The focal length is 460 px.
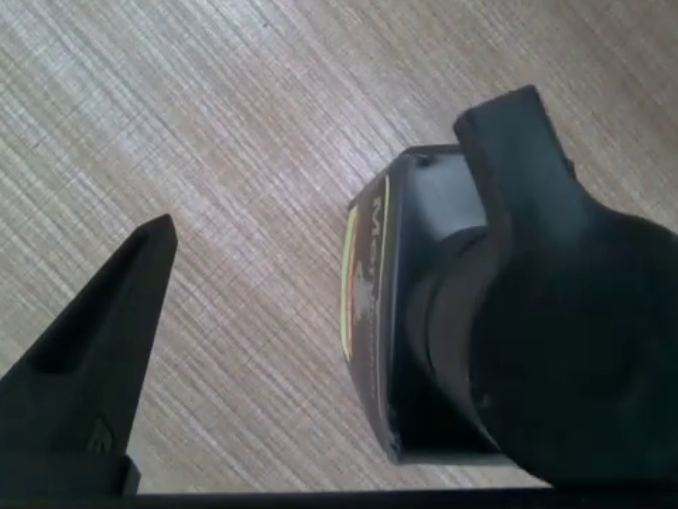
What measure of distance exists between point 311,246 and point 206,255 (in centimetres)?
4.0

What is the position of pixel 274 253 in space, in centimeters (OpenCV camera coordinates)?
(-2.5, 0.0, 17.8)

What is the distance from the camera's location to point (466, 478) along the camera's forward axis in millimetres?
190

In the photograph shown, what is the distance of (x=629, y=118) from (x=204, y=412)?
20.6 centimetres

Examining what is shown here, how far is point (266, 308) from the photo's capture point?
0.178 m

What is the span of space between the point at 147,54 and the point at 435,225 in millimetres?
136

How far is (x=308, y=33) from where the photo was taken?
17.6 centimetres

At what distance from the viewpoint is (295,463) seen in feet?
0.596

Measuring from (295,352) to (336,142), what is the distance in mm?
83

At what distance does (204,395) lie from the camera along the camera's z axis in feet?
0.582

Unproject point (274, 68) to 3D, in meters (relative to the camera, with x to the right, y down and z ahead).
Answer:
(-0.024, -0.071, 0.175)

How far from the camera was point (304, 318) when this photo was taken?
0.179 metres

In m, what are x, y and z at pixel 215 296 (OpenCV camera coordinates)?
(-0.047, 0.016, 0.176)

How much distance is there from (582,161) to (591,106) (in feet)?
0.074

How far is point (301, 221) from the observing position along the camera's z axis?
0.584 feet

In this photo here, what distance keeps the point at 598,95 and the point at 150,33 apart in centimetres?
17.7

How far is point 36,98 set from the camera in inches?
6.57

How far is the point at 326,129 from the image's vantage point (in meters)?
0.178
